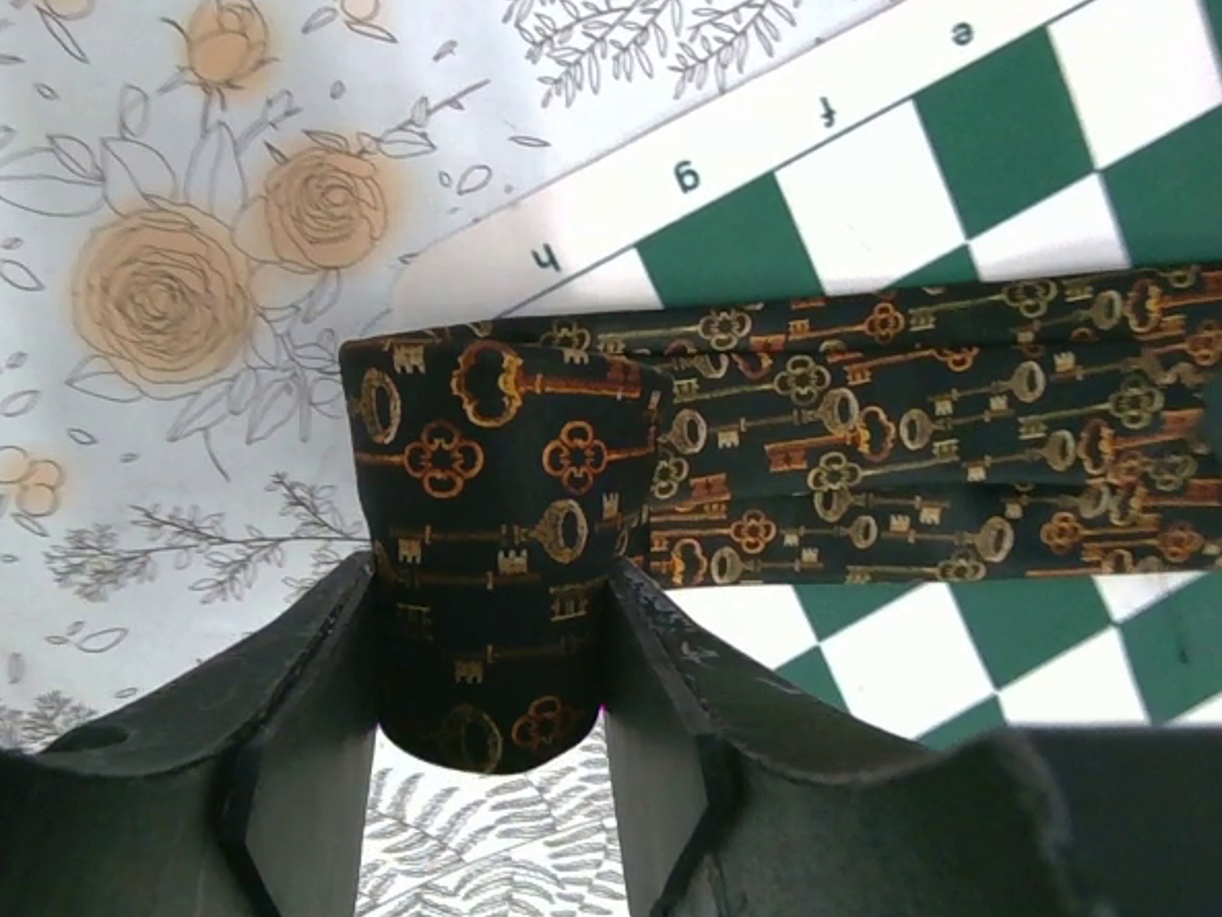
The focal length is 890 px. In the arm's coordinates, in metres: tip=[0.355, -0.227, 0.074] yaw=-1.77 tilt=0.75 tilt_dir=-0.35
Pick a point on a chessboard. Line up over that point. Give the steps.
Chessboard: pixel (1099, 112)
Spot straight below the gripper: (490, 573)
Error right in the image ≈ 0.154 m
Error up in the image ≈ 0.094 m
Image right, in the arm's axes = (cos(yaw), sin(yaw)) = (cos(-1.77), sin(-1.77)) = (-0.198, -0.980)
Image up, in the arm's axes = (-sin(yaw), cos(yaw)) = (0.980, -0.198)
Move = error right × image right + error up × image up = 0.154 × (-0.198, -0.980) + 0.094 × (0.980, -0.198) = (0.062, -0.170) m
Target = tip + move = (0.355, -0.227) + (0.062, -0.170) = (0.417, -0.397) m
Length of the move = √(0.062² + (-0.170)²) = 0.181 m
Already lined up (within 0.02 m)? 0.181 ≥ 0.02, so no
